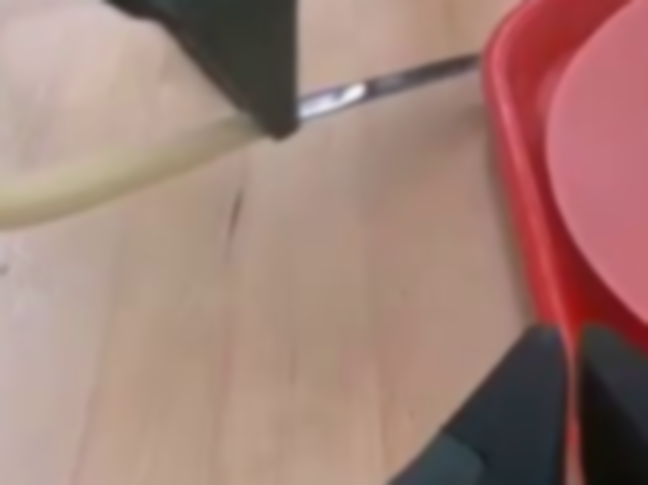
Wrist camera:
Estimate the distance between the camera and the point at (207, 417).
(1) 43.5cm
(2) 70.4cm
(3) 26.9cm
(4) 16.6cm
(3) 26.9cm

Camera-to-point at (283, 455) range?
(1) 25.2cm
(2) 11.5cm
(1) 25.2cm

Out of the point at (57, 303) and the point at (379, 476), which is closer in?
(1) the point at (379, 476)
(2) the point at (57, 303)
(1) the point at (379, 476)

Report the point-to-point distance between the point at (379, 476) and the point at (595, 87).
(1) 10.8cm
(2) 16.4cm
(2) 16.4cm

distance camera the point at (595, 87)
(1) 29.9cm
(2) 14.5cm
(1) 29.9cm

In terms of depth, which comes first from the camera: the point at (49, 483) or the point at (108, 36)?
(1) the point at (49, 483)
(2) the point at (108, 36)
(1) the point at (49, 483)

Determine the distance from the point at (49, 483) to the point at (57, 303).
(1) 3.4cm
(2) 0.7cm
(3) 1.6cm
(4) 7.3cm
(4) 7.3cm

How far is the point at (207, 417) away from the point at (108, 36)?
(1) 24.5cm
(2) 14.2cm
(1) 24.5cm

